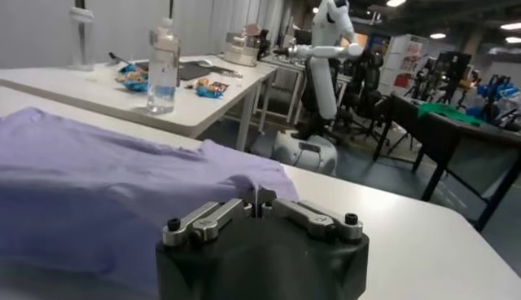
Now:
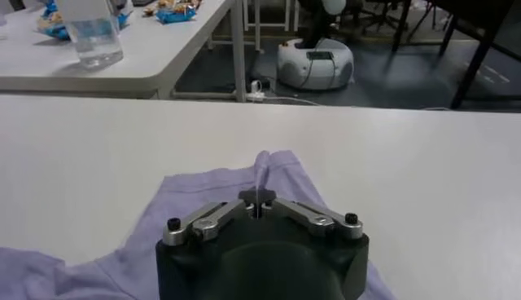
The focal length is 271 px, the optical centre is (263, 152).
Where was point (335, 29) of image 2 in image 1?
[328, 130]
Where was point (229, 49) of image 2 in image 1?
[235, 125]
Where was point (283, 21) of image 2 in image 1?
[286, 114]
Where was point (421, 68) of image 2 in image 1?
[394, 179]
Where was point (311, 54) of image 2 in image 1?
[302, 144]
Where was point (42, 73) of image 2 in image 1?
[122, 108]
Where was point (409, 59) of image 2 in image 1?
[387, 169]
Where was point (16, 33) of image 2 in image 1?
[101, 79]
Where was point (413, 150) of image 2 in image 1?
[330, 195]
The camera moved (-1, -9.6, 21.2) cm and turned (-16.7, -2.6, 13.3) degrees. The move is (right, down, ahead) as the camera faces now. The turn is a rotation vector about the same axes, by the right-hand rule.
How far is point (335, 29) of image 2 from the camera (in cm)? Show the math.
Match in image 1: (328, 130)
Lens distortion: small
Corrected for the turn = (328, 130) rotated by (16.7, 2.6, -13.3) degrees = (330, 28)
Shift in x = 330 − 335 = -5 px, too small to triangulate
Depth ≈ 311.6 cm
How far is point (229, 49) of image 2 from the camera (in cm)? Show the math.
Match in image 1: (235, 125)
Lens distortion: small
Corrected for the turn = (235, 125) rotated by (16.7, 2.6, -13.3) degrees = (230, 48)
Shift in x = 230 − 229 = 1 px, too small to triangulate
Depth ≈ 279.5 cm
